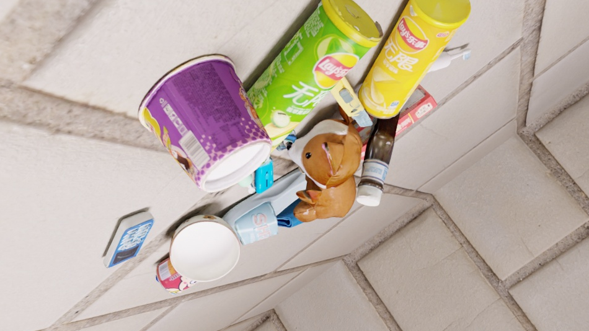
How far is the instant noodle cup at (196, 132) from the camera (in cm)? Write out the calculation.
Edge pixels: (175, 67), (233, 185)
Physical size across the view ~ 13.0 cm
Size in the image = sqrt((233 - 175)**2 + (185 - 67)**2) = 131 px
Focal length ~ 570 px
Distance from the camera = focal length * physical size / size in the image = 570 * 13.0 / 131 = 56.6 cm
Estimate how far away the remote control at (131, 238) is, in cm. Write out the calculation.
Edge pixels: (142, 210), (112, 267)
Physical size across the view ~ 9.0 cm
Size in the image = sqrt((142 - 112)**2 + (267 - 210)**2) = 64 px
Distance from the camera = focal length * physical size / size in the image = 570 * 9.0 / 64 = 80.2 cm
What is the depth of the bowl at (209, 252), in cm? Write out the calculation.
Edge pixels: (169, 248), (240, 248)
Physical size across the view ~ 11.6 cm
Size in the image = 240 - 169 = 71 px
Distance from the camera = focal length * physical size / size in the image = 570 * 11.6 / 71 = 93.1 cm
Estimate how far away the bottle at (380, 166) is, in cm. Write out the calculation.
Edge pixels: (385, 119), (366, 206)
Physical size across the view ~ 13.7 cm
Size in the image = sqrt((385 - 366)**2 + (206 - 119)**2) = 89 px
Distance from the camera = focal length * physical size / size in the image = 570 * 13.7 / 89 = 87.7 cm
